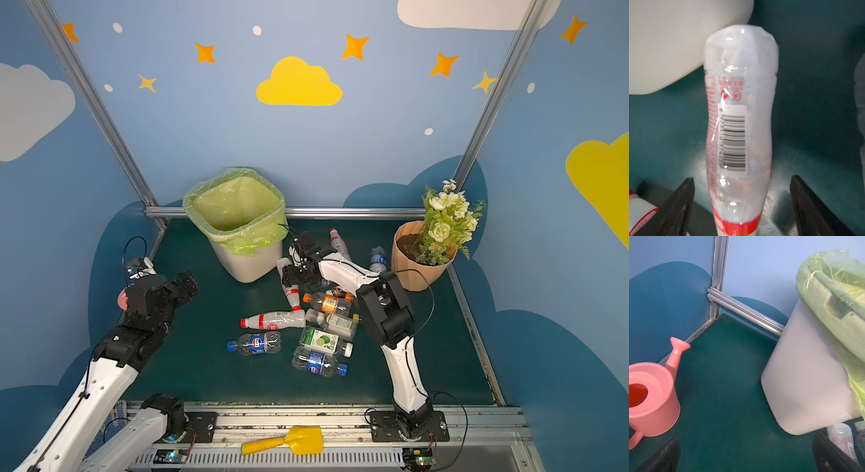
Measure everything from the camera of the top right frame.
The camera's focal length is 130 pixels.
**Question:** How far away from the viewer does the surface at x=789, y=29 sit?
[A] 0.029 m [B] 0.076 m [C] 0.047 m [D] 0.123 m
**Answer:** [D] 0.123 m

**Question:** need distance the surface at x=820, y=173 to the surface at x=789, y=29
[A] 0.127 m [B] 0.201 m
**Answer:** [A] 0.127 m

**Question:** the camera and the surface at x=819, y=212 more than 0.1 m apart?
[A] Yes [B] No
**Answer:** [B] No

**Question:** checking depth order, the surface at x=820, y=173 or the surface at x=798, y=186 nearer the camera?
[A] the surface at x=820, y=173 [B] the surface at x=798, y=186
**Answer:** [B] the surface at x=798, y=186

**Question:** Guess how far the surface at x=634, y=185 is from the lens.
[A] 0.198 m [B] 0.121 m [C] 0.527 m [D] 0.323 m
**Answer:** [A] 0.198 m

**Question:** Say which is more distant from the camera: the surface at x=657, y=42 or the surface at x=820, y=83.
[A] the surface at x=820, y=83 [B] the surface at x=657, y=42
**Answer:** [A] the surface at x=820, y=83

